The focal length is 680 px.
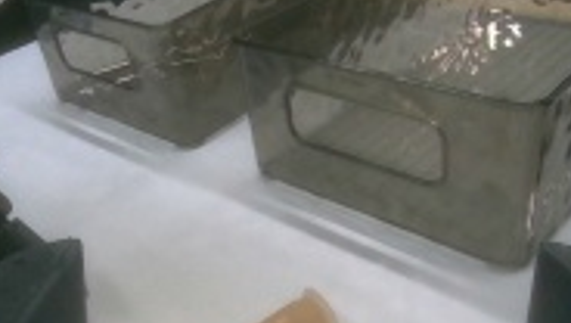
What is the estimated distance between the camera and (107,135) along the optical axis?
0.427 meters

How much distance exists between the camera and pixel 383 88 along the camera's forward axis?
27.6 centimetres

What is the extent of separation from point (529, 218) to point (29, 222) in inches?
9.79

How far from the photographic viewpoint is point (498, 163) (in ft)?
0.842

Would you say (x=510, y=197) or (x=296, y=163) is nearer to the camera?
(x=510, y=197)

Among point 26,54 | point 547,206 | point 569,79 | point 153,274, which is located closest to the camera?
point 569,79

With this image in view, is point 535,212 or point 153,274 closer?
point 535,212

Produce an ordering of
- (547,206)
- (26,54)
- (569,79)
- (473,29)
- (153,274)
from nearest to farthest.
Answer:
(569,79), (547,206), (153,274), (473,29), (26,54)

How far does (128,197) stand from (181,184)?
2.9 cm

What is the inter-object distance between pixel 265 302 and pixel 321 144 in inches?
3.22

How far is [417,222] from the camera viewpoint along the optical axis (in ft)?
0.981

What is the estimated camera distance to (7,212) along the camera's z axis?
24.6 cm

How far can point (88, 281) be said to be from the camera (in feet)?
1.006

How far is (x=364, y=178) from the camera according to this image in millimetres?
310

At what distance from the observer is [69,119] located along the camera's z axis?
45.5 centimetres

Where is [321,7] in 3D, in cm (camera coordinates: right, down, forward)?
(1.8, -8.1, 37.3)

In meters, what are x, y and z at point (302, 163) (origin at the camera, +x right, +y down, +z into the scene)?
(0.008, 0.001, 0.335)

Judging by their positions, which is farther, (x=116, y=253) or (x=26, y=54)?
(x=26, y=54)

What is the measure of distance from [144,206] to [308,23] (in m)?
0.130

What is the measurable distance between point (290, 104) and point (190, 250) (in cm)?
8.3

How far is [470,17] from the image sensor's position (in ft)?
1.619

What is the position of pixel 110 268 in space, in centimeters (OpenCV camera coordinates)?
(-8.3, 5.1, 31.2)

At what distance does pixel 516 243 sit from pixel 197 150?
7.67 inches
